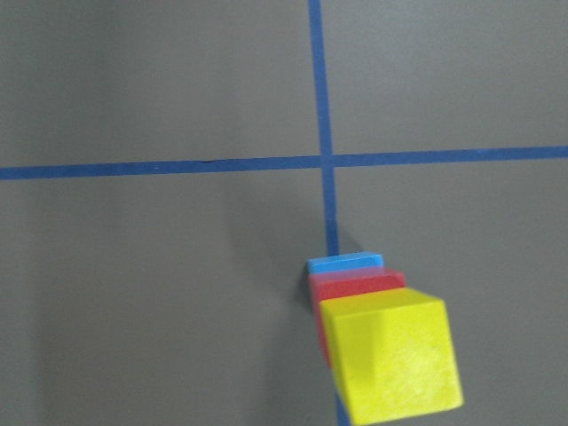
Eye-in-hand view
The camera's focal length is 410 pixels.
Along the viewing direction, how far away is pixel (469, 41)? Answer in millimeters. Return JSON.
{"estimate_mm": 316}
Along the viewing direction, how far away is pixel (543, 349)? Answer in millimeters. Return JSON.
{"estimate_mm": 313}
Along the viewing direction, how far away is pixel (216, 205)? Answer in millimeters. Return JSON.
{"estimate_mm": 310}
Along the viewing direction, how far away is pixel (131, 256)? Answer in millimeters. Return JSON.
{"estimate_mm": 308}
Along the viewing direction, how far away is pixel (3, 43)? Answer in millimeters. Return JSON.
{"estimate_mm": 308}
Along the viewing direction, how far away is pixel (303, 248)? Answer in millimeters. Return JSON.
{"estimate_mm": 311}
